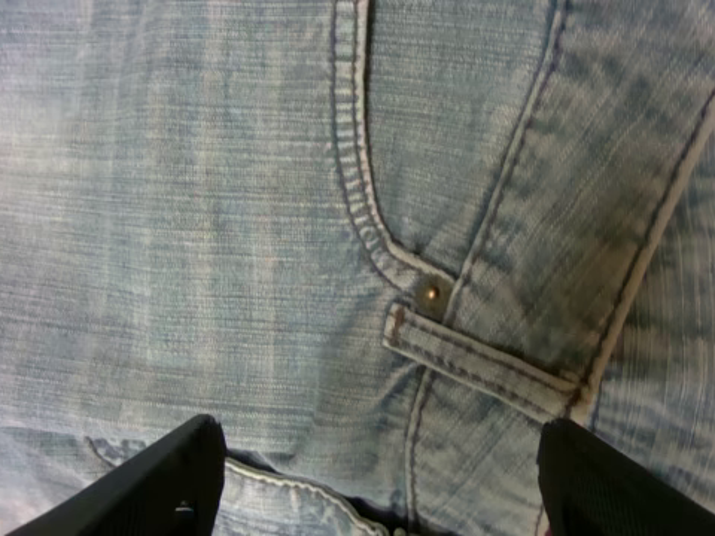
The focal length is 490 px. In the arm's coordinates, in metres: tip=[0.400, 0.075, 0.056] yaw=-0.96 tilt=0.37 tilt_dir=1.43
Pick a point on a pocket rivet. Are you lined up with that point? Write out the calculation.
Pocket rivet: pixel (429, 294)
Spot straight below the gripper: (417, 374)
Offset right in the picture ≈ 0.002 m
Offset up in the picture ≈ 0.023 m
Picture right, in the arm's axes = (cos(yaw), sin(yaw)) = (cos(-0.96), sin(-0.96)) = (0.574, -0.819)
Picture up, in the arm's axes = (-sin(yaw), cos(yaw)) = (0.819, 0.574)
Move = offset right · picture right + offset up · picture up = 0.002 · (0.574, -0.819) + 0.023 · (0.819, 0.574) = (0.020, 0.012) m
Goal = tip + move = (0.400, 0.075) + (0.020, 0.012) = (0.420, 0.087) m
Distance to move = √(0.020² + 0.012²) = 0.023 m
Lined up (within 0.02 m)? 0.023 ≥ 0.02, so no
